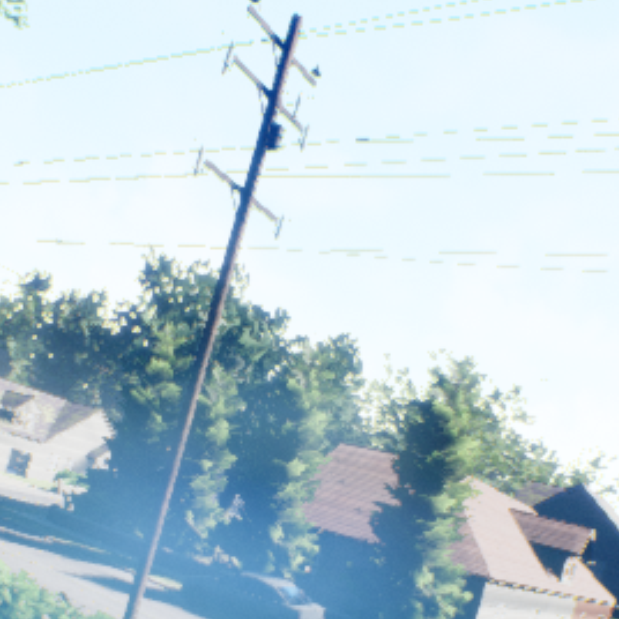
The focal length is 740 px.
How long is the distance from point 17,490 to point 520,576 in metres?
32.6

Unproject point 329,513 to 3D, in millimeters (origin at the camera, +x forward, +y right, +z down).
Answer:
(31535, 867, 9098)

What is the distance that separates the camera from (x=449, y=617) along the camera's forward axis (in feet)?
84.3

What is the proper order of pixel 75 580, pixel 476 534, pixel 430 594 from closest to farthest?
pixel 75 580 < pixel 430 594 < pixel 476 534

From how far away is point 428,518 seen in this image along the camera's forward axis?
85.0ft

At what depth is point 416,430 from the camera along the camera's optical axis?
87.7 feet

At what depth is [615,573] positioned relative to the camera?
51933mm

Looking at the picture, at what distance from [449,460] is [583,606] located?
21.0m

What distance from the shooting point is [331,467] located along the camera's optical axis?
35.4 meters

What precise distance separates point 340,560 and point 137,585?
20015 millimetres

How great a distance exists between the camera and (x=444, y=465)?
2580 cm

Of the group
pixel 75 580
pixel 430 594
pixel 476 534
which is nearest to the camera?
pixel 75 580

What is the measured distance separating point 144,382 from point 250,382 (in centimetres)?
557

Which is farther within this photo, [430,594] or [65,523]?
[65,523]

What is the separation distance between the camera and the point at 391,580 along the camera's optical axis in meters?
24.6

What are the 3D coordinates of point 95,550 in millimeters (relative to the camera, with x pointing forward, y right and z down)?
(28438, -8775, 9897)

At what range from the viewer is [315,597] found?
29.8 m

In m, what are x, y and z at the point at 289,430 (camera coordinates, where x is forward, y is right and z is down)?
(29.35, -0.81, 5.01)

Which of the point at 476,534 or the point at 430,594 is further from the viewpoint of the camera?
the point at 476,534

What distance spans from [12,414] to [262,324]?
3319 cm

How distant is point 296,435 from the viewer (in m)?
29.5

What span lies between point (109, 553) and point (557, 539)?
22398 mm

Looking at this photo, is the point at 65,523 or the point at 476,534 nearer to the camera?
the point at 476,534
